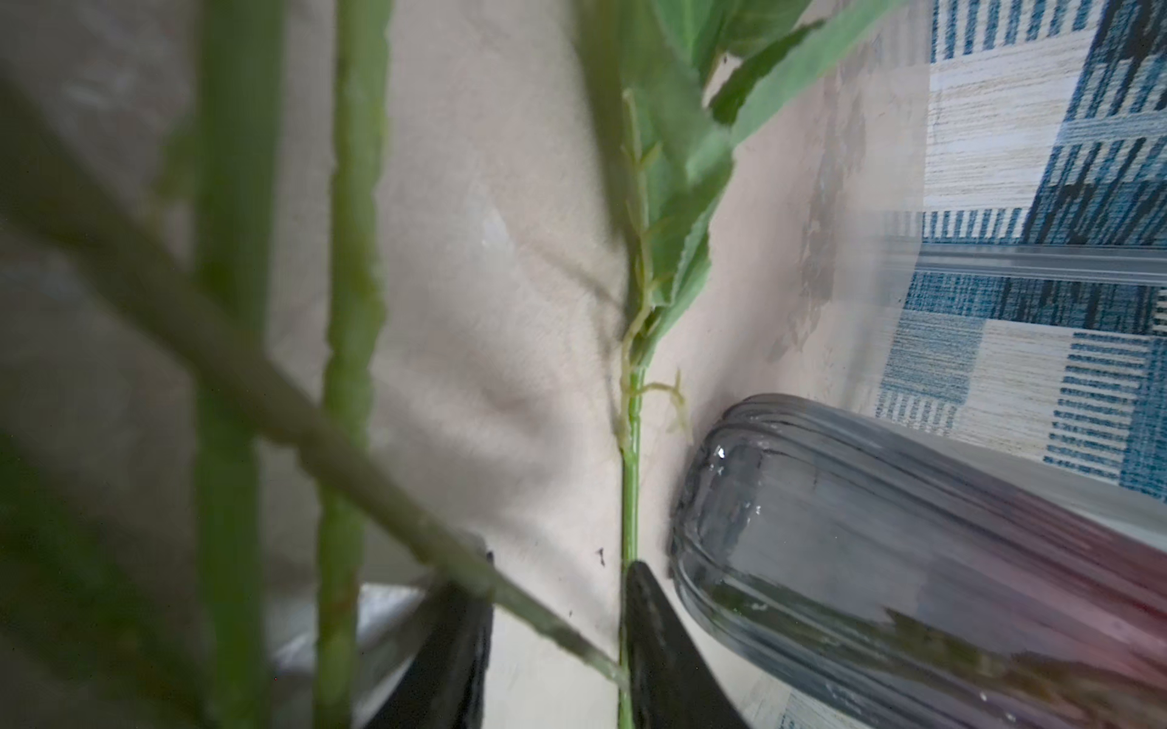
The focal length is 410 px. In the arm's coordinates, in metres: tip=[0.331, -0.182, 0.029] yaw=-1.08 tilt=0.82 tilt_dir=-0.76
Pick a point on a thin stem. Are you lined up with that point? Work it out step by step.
Thin stem: pixel (629, 492)
Going straight down, the gripper lands at: (518, 558)
Offset right in the picture ≈ 0.044 m
Offset up in the picture ≈ -0.001 m
Picture right, in the arm's axes = (cos(yaw), sin(yaw)) = (cos(-1.08), sin(-1.08)) = (0.471, -0.882)
Picture up, in the arm's axes = (-sin(yaw), cos(yaw)) = (0.882, 0.471)
Move = offset right · picture right + offset up · picture up = 0.044 · (0.471, -0.882) + (-0.001) · (0.882, 0.471) = (0.020, -0.039) m
Goal = tip + move = (0.331, -0.182) + (0.020, -0.039) = (0.351, -0.221) m
Distance to move = √(0.020² + (-0.039)²) = 0.044 m
Lined up (within 0.02 m)? 0.044 ≥ 0.02, so no
